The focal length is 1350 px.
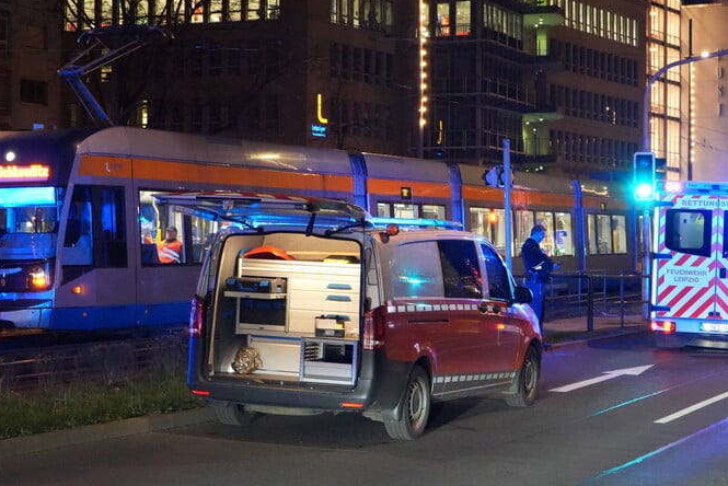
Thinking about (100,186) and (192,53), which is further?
(192,53)

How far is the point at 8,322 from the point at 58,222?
1833mm

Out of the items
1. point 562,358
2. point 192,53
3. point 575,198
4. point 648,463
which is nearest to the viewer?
point 648,463

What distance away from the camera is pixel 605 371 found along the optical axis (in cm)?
1955

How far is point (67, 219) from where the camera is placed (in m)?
21.9

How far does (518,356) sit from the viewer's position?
48.3 ft

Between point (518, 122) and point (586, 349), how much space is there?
55.4 metres

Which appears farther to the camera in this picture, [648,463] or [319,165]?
[319,165]

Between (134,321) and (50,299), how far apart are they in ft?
5.79

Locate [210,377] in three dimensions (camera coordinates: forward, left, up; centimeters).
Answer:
(1251, 142, -124)

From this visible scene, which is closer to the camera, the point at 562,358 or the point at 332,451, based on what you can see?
the point at 332,451

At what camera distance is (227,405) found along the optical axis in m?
13.1

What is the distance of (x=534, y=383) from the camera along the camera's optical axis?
15.3 metres

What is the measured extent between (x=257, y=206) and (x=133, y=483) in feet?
11.7

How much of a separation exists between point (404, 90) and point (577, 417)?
57.6 m

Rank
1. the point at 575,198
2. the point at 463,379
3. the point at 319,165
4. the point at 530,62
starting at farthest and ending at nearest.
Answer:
1. the point at 530,62
2. the point at 575,198
3. the point at 319,165
4. the point at 463,379

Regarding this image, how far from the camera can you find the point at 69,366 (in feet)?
54.0

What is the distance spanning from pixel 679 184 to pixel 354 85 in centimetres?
4566

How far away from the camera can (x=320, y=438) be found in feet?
41.9

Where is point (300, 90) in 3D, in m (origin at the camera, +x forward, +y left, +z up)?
(64.42, 3.02, 7.27)

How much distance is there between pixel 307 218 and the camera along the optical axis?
12.8m

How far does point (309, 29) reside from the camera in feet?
212

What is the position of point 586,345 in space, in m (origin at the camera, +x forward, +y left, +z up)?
(24.30, -4.02, -1.85)
